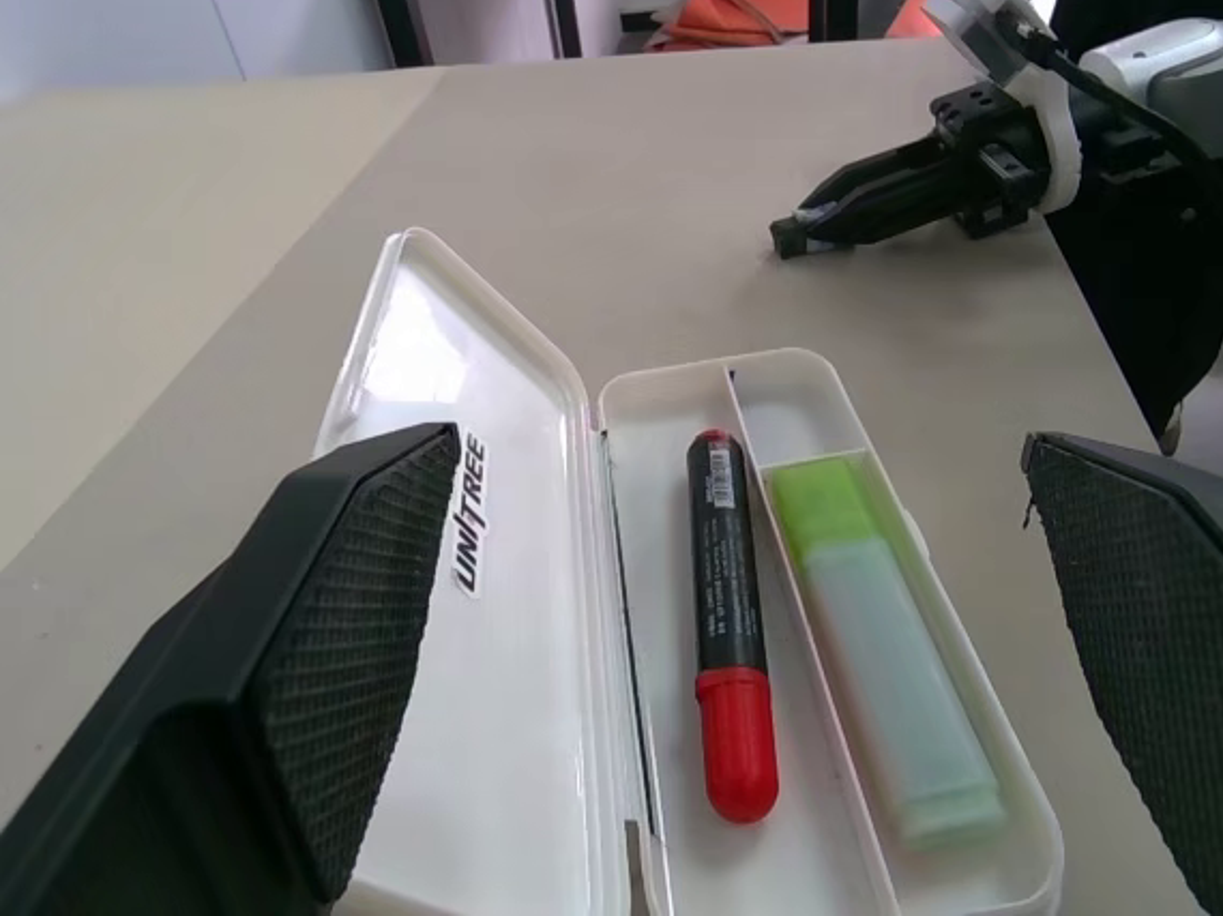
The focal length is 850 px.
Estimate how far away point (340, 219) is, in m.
0.47
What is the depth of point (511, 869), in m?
0.15
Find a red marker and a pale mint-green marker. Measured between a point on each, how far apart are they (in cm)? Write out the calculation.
Red marker: pixel (732, 689), depth ≈ 19.9 cm
Pale mint-green marker: pixel (927, 760), depth ≈ 18.7 cm
Gap in the image plane ≈ 4.4 cm
Depth gap = 19.9 - 18.7 = 1.2 cm
Distance = √(gap in the image plane² + depth gap²) = √(4.4² + 1.2²) = 4.6 cm
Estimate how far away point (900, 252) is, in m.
0.38
